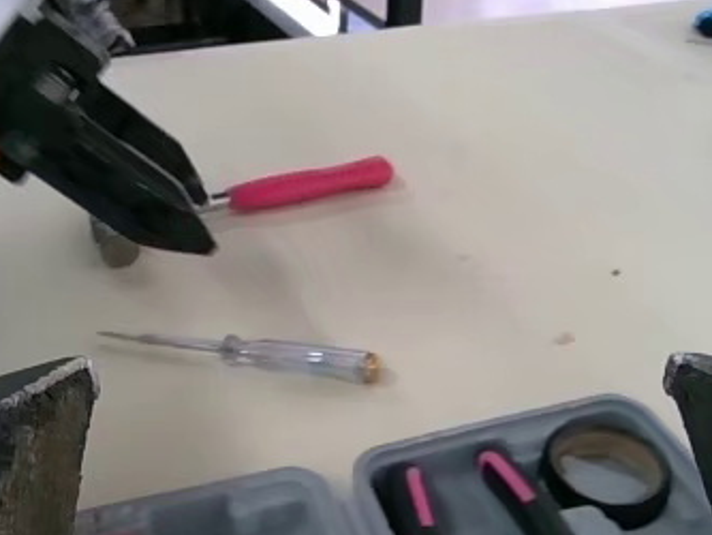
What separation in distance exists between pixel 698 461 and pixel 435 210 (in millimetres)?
386

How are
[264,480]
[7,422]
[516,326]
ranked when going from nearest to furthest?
[7,422]
[264,480]
[516,326]

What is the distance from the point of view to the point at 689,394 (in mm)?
100

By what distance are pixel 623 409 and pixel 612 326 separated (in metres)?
0.085

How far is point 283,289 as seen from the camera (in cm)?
40.9

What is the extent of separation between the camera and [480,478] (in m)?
0.294

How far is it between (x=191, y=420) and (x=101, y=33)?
0.159 metres

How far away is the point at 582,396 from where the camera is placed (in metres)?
0.349

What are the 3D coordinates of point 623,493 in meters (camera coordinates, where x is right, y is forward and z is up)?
(0.094, 0.291, -0.079)

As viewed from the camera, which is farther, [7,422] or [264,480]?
[264,480]

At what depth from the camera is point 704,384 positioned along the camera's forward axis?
9.6 centimetres

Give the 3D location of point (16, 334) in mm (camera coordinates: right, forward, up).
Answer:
(-157, 376, -31)

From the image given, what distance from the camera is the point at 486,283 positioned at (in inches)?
16.52

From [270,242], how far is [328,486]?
191mm

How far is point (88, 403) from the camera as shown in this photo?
3.98 inches

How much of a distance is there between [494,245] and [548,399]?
0.123 m

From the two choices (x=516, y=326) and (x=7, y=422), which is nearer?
(x=7, y=422)

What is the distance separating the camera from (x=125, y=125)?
14.33 inches

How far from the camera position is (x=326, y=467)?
310 mm

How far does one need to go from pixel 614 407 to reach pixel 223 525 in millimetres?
152

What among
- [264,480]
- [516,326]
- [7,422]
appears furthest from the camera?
[516,326]

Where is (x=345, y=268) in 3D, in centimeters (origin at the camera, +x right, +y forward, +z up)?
(-0.6, 42.7, -0.1)
